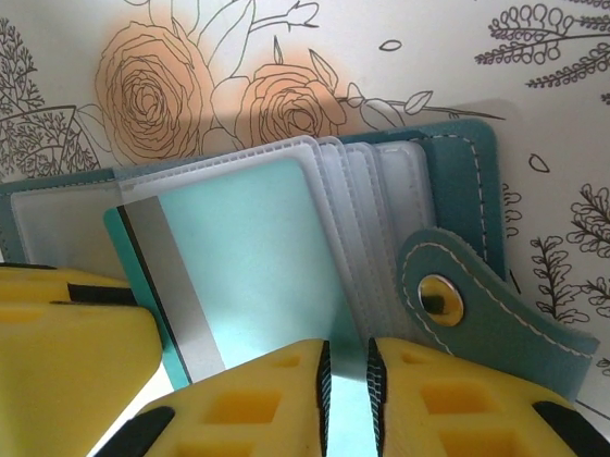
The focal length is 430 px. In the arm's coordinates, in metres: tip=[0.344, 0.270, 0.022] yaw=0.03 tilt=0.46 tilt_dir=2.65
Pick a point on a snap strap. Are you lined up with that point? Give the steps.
Snap strap: pixel (458, 299)
Going straight down, the gripper lands at: (352, 357)
Offset right in the image ≈ 0.024 m
Offset up in the image ≈ 0.020 m
Image right, in the arm's axes = (cos(yaw), sin(yaw)) = (cos(0.03), sin(0.03)) = (1.000, 0.030)
Image up, in the arm's axes = (-sin(yaw), cos(yaw)) = (-0.030, 1.000)
Move = offset right · image right + offset up · image up = 0.024 · (1.000, 0.030) + 0.020 · (-0.030, 1.000) = (0.023, 0.021) m
Target = tip + move = (0.344, 0.270) + (0.023, 0.021) = (0.367, 0.291) m
Distance to move = √(0.023² + 0.021²) = 0.031 m
Lined up (within 0.02 m)? 0.031 ≥ 0.02, so no
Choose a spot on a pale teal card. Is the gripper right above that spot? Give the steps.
Pale teal card: pixel (251, 262)
Going straight down, the gripper lands at: (352, 357)
Offset right in the image ≈ -0.021 m
Offset up in the image ≈ 0.021 m
Image right, in the arm's axes = (cos(yaw), sin(yaw)) = (cos(0.03), sin(0.03)) = (1.000, 0.030)
Image up, in the arm's axes = (-sin(yaw), cos(yaw)) = (-0.030, 1.000)
Move = offset right · image right + offset up · image up = -0.021 · (1.000, 0.030) + 0.021 · (-0.030, 1.000) = (-0.022, 0.020) m
Target = tip + move = (0.344, 0.270) + (-0.022, 0.020) = (0.322, 0.290) m
Distance to move = √((-0.022)² + 0.020²) = 0.030 m
Lined up (within 0.02 m)? 0.030 ≥ 0.02, so no
